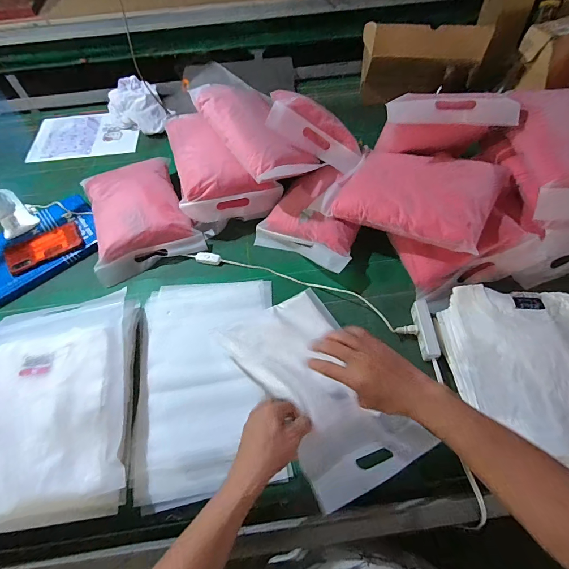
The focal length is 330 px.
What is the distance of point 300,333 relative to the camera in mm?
638

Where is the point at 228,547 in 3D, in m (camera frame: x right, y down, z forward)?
(-0.061, 0.287, 0.368)

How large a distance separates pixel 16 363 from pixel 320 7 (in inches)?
69.99

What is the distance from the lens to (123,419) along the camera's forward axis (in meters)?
0.55

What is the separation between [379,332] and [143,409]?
462mm

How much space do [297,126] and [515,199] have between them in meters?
0.48

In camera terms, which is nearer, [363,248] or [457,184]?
[457,184]

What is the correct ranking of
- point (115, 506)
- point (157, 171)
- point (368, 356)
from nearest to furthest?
point (368, 356)
point (115, 506)
point (157, 171)

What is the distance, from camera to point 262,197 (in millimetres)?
777

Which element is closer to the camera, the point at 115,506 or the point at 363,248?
the point at 115,506

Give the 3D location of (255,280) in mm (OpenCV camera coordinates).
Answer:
(-63, -9, 731)

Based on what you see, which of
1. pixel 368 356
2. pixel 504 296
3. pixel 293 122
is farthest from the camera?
pixel 293 122

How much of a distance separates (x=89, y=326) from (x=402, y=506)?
2.049 ft

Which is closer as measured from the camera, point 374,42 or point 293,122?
point 293,122

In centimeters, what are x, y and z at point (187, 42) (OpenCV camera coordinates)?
(-47.4, -118.2, 158.8)

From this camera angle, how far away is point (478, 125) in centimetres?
64.4

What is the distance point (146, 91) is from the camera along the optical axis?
1.02 metres

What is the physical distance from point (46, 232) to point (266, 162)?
574mm

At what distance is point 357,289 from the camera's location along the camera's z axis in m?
0.72

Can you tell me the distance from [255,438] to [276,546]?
0.729ft

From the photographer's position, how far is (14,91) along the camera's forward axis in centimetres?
165.3

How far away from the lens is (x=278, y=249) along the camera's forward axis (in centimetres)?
77.9

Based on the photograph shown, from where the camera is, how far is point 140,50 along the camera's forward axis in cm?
162.7
